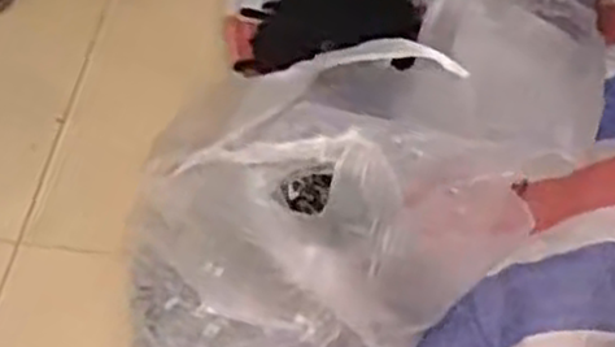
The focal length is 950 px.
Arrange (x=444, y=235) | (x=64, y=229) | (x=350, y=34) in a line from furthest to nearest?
(x=350, y=34) → (x=64, y=229) → (x=444, y=235)

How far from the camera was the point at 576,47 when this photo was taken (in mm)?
855

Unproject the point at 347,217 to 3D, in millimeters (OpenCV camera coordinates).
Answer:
(28, 30, 661)

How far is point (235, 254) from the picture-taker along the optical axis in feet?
2.10

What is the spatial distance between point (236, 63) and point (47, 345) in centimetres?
33.5

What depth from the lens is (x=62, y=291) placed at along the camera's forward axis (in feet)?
2.73

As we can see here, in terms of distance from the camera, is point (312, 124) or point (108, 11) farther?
point (108, 11)

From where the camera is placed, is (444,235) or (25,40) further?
(25,40)

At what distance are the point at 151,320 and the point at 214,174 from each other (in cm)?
19.8

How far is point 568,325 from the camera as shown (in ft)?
2.50

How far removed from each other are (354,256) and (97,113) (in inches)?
13.52

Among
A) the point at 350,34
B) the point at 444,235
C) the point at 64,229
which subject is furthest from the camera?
the point at 350,34

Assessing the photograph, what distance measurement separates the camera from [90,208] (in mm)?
863

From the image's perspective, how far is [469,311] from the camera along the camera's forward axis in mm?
782

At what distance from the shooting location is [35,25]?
1.03 m

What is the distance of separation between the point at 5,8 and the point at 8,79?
0.11m

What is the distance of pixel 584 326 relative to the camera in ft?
2.50

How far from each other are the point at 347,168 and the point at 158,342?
225 mm

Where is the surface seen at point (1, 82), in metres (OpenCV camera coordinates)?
(-0.308, -0.092, 0.979)

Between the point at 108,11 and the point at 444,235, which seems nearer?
the point at 444,235

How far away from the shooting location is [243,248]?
640mm

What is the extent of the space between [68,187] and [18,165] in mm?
69

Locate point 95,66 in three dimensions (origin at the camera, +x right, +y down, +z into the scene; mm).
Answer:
(-211, -106, 962)
